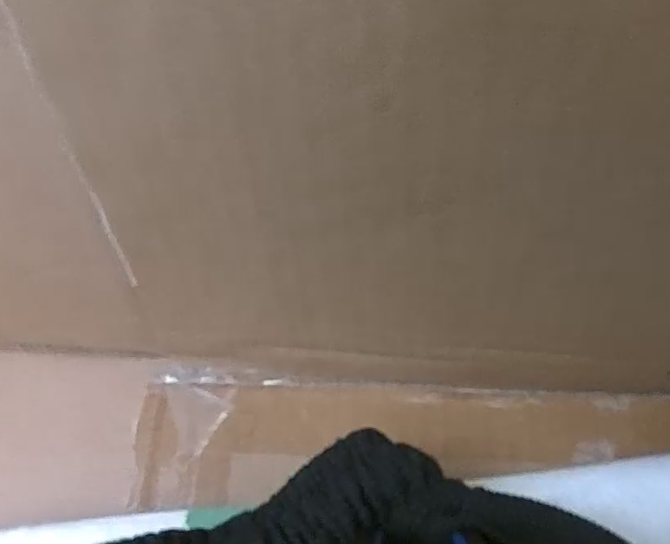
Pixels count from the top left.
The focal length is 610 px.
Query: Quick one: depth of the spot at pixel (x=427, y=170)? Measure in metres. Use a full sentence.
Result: Looking through the camera, the spot at pixel (x=427, y=170) is about 0.148 m away.
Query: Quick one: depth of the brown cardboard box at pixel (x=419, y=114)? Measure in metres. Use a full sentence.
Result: Looking through the camera, the brown cardboard box at pixel (x=419, y=114) is about 0.135 m away.
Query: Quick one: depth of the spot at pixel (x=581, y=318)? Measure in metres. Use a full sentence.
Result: Looking through the camera, the spot at pixel (x=581, y=318) is about 0.182 m away.
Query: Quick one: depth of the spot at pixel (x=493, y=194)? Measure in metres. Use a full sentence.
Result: Looking through the camera, the spot at pixel (x=493, y=194) is about 0.150 m away.
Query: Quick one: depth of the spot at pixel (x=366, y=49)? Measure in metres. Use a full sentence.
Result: Looking through the camera, the spot at pixel (x=366, y=49) is about 0.124 m away.
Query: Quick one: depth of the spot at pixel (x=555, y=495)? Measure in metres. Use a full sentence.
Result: Looking through the camera, the spot at pixel (x=555, y=495) is about 0.176 m away.
